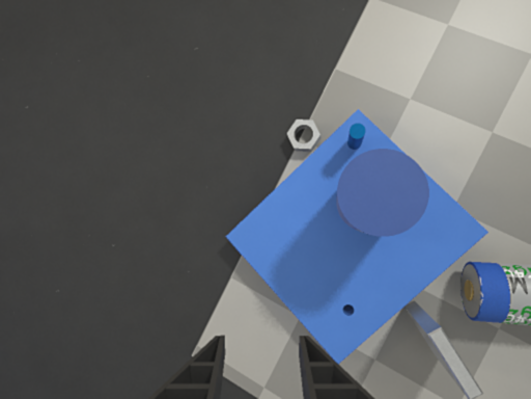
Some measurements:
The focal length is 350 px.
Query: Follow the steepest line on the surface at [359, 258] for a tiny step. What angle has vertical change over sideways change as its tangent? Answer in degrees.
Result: 0°
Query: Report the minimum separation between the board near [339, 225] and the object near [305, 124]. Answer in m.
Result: 0.004 meters
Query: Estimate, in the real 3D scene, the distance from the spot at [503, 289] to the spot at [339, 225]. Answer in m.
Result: 0.091 meters
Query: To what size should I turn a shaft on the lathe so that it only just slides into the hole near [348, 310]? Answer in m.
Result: 0.007 meters
